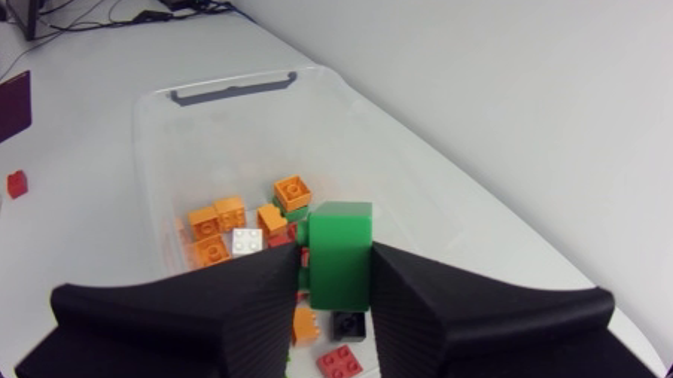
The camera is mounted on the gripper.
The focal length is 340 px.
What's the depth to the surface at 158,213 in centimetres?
19.0 cm
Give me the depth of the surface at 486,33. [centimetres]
40.0 cm
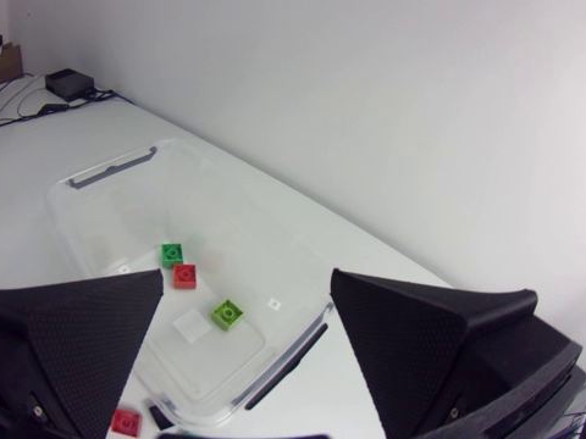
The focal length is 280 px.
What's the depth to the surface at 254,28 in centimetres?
45.5 cm
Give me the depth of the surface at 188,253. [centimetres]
38.9 cm
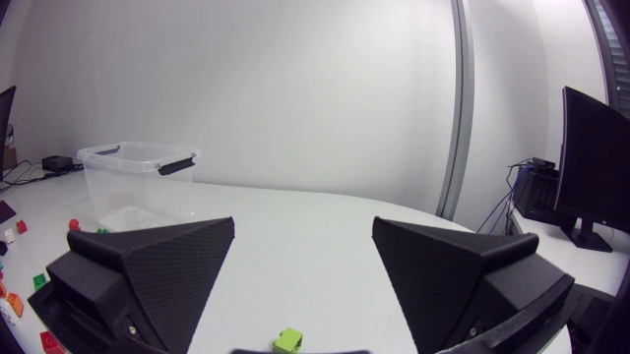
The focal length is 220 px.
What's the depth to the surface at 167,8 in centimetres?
62.8 cm
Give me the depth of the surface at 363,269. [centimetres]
37.0 cm
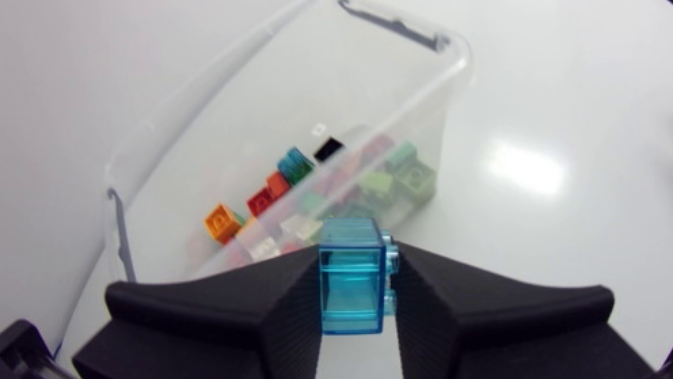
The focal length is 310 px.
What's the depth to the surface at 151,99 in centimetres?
45.2 cm
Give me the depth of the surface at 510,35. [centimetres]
37.4 cm
